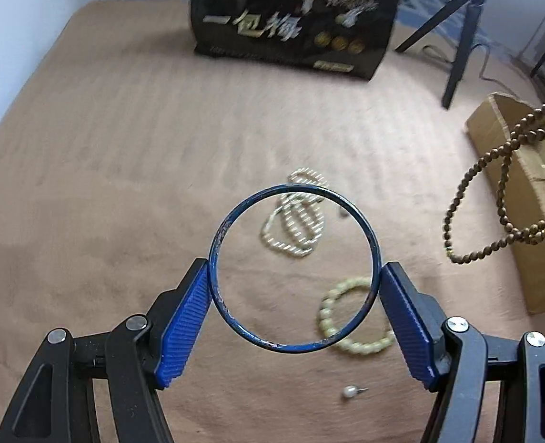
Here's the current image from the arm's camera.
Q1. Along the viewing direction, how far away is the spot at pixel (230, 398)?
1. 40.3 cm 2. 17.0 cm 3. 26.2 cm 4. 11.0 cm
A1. 2. 17.0 cm

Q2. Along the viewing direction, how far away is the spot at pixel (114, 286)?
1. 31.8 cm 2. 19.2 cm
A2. 2. 19.2 cm

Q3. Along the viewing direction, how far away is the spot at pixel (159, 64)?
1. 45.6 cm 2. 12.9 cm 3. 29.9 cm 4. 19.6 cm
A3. 3. 29.9 cm

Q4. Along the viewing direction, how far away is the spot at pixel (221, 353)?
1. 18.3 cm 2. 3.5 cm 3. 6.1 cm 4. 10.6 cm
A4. 1. 18.3 cm

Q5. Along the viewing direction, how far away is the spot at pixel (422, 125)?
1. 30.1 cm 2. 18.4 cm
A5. 1. 30.1 cm

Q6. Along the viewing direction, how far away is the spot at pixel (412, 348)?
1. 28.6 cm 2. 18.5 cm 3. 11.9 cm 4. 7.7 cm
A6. 4. 7.7 cm

